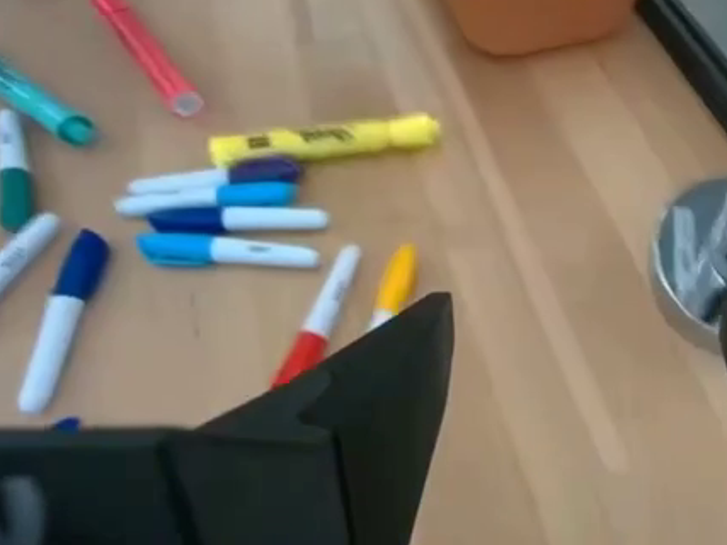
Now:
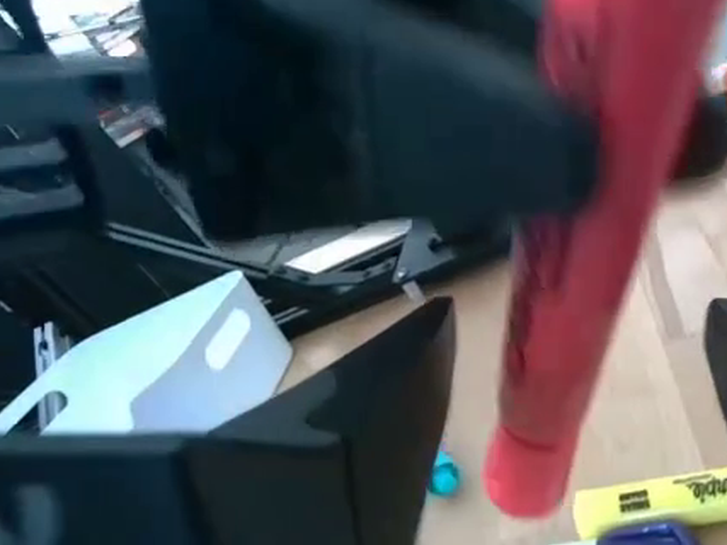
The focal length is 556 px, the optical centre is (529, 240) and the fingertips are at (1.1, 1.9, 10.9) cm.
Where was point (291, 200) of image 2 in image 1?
out of view
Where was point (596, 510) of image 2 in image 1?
[229, 147]
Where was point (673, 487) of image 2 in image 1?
[289, 135]
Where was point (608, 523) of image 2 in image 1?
[238, 156]
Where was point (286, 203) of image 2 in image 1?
out of view
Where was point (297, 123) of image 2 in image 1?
out of view
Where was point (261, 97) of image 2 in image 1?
out of view
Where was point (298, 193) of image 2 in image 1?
out of view
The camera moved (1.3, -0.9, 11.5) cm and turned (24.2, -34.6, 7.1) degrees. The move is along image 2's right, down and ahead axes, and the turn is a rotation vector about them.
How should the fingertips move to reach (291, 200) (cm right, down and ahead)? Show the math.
Same point in image 1: out of view, so can't triangulate
Depth: about 10.6 cm
Right of the camera = (x - centre x) * depth / focal length = (291 - 529) * 10.6 / 556 = -4.5 cm
Down from the camera = (y - centre y) * depth / focal length = (200 - 240) * 10.6 / 556 = -0.8 cm
From the fingertips = (right, down, depth) - fingertips = (-4.5, -0.8, 10.6) - (1.1, 1.9, 10.9) = (-5.6, -2.7, -0.3) cm
Would closing now pinch that exact spot? no
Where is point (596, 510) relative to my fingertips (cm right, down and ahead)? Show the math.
Same point in image 1: (229, 147)
Lens distortion: small
Without the rotation = (229, 147) rotated by (-24.2, 34.6, -7.1) degrees = (597, 404)
Shift in y = 404 - 510 = -106 px
Pixels from centre = 404 - 240 = 164 px
Depth = (focal length * move down - pixels from centre * move ahead) / shift = (556 * (-0.9) - 164 * 11.5) / (-106) = (-500.4 - 1886) / (-106) = -2386.4 / (-106) = 22.5 cm
Right of the camera = (x - centre x) * depth / focal length = (596 - 529) * 22.5 / 556 = 2.7 cm
Down from the camera = (y - centre y) * depth / focal length = (510 - 240) * 22.5 / 556 = 10.9 cm
From the fingertips = (right, down, depth) - fingertips = (2.7, 10.9, 22.5) - (1.1, 1.9, 10.9) = (1.6, 9.0, 11.6) cm
Would closing now pinch that exact spot? no
